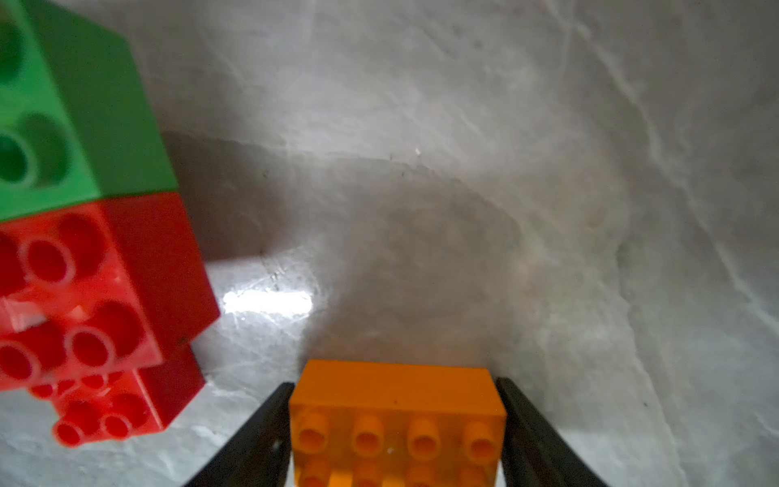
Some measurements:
(1) how far from the orange brick at x=396, y=405 are the gripper tips right now
A. 0.103 m B. 0.015 m C. 0.054 m D. 0.029 m
Solution: B
